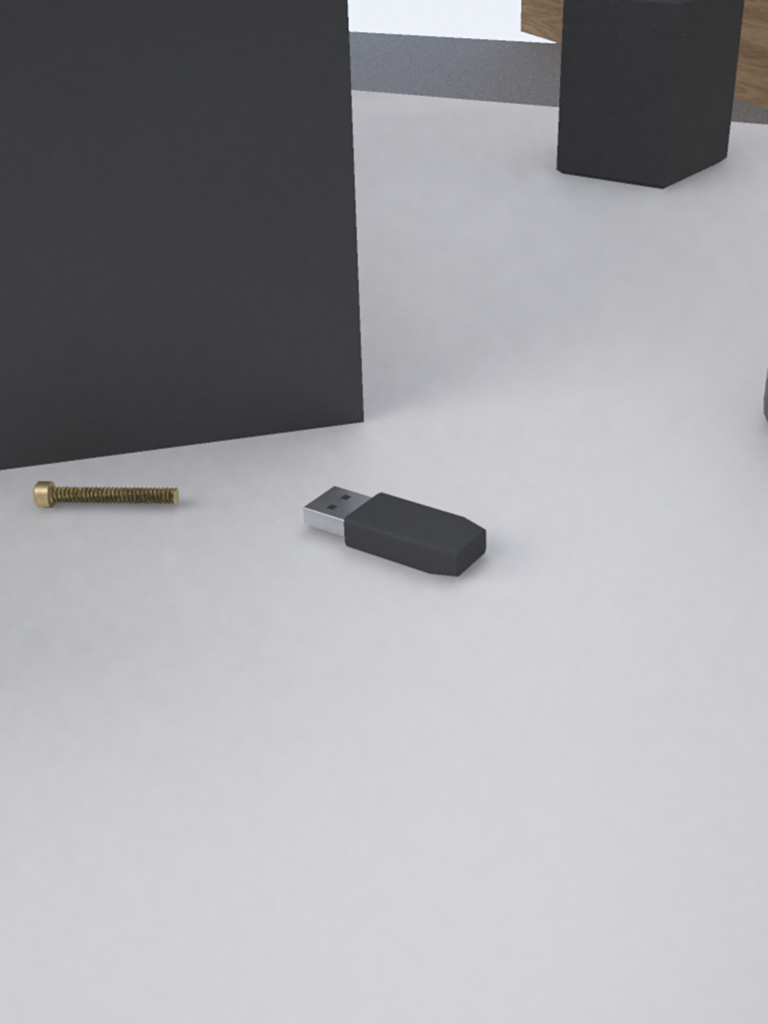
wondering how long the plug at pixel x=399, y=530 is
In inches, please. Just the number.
1.6
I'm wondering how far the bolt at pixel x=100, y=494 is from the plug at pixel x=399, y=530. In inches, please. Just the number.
2.9
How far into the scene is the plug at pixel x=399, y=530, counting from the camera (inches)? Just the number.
10.0
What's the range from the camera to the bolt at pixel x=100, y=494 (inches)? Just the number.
11.0
